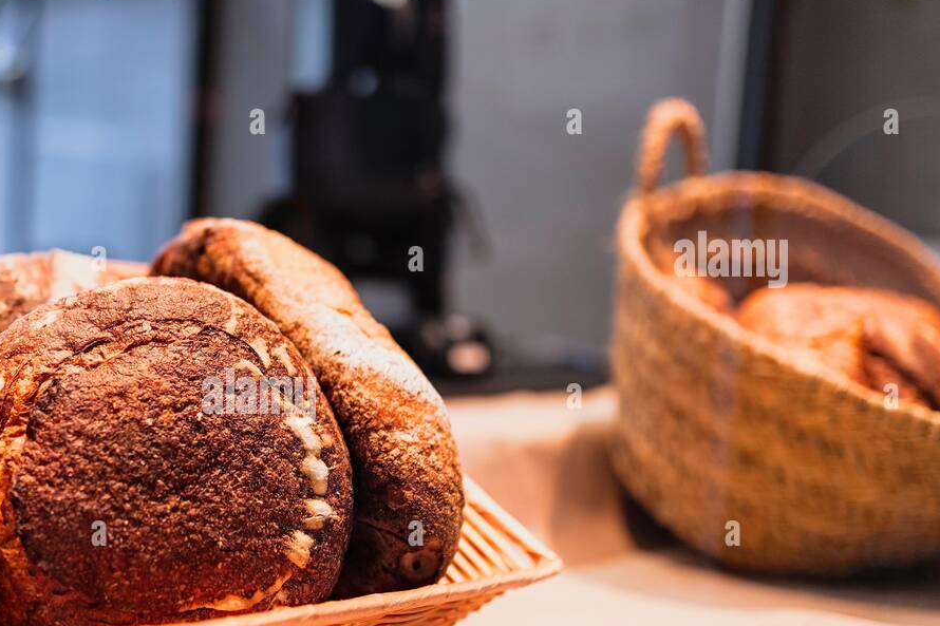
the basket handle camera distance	50.4 inches
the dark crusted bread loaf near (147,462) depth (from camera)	29.6 inches
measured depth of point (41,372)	30.1 inches
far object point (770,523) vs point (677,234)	Point (677,234)
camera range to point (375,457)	32.2 inches
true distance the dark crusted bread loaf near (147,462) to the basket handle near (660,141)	28.4 inches
